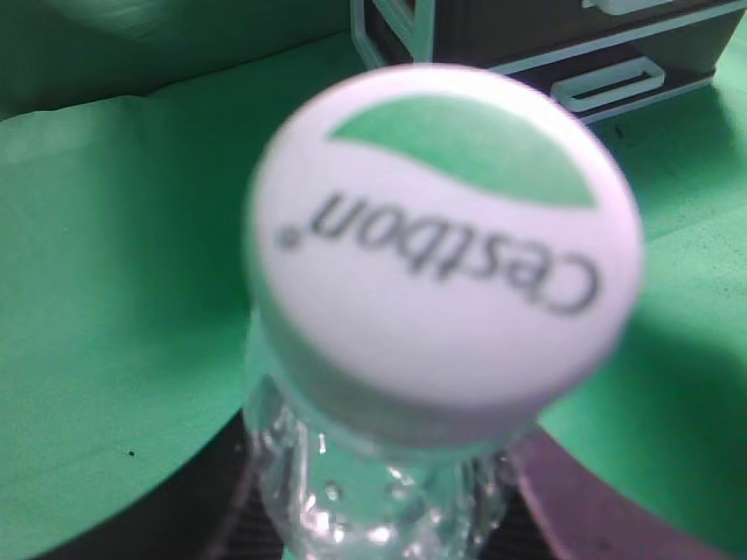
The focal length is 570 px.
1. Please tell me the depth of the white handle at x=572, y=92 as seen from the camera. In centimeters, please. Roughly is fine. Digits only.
53
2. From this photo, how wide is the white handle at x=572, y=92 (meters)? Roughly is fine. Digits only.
0.04
